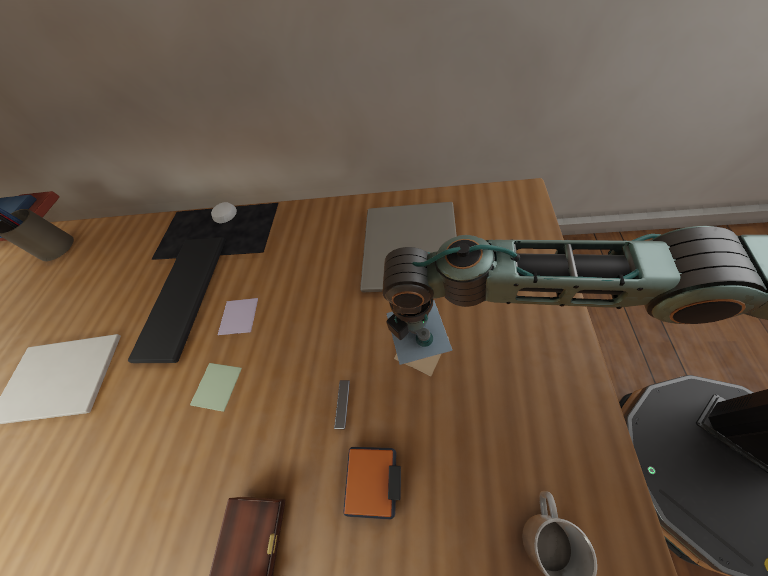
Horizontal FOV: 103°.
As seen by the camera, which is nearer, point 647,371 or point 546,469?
point 546,469

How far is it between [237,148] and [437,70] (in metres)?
0.93

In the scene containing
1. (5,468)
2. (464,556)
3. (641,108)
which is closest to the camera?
(464,556)

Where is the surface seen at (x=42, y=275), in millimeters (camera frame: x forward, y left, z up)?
(1123, 1243, 45)

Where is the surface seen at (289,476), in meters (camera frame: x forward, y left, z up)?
(0.664, 0.203, -0.405)

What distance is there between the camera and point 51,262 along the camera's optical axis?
1154mm

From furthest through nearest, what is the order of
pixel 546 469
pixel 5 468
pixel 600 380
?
pixel 5 468 > pixel 600 380 > pixel 546 469

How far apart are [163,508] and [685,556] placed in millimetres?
1488

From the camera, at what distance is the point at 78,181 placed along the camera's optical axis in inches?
64.07

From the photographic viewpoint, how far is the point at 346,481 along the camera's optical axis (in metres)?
0.62

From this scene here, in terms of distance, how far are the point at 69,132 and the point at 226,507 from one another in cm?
176.3

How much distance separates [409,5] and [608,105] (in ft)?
2.76

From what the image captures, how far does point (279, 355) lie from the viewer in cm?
81.6

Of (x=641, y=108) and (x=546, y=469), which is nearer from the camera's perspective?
(x=546, y=469)

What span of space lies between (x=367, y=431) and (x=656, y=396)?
3.420ft

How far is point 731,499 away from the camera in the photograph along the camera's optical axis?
898 mm

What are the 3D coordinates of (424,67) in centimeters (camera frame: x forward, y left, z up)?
(111.1, -14.6, 79.3)

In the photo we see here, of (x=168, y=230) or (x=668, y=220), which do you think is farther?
(x=668, y=220)

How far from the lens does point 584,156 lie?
54.62 inches

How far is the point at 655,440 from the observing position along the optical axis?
1.00 metres

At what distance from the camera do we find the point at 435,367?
29.08 inches

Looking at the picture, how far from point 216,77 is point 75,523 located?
1.40 metres

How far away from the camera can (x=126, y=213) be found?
5.976 feet
